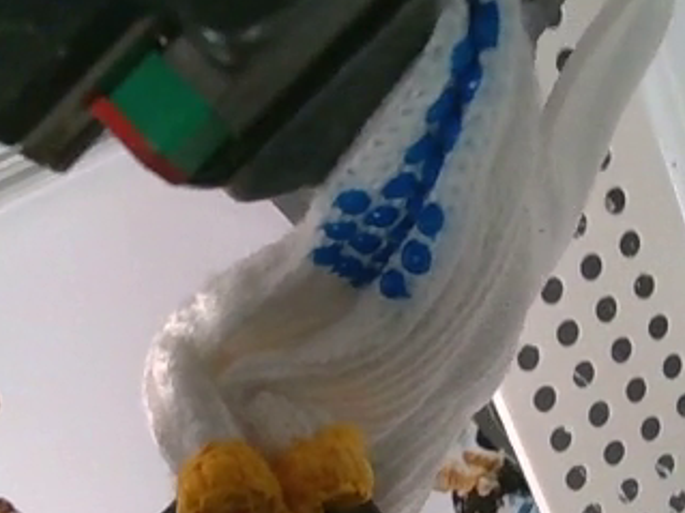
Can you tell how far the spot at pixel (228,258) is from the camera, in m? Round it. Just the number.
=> 0.68
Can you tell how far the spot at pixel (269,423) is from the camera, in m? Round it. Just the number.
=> 0.11
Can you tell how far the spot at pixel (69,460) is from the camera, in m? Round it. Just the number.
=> 0.56
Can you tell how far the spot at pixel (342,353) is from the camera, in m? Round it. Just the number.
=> 0.11
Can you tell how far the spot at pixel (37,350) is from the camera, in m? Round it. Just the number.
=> 0.62
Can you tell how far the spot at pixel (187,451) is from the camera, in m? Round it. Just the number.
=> 0.10
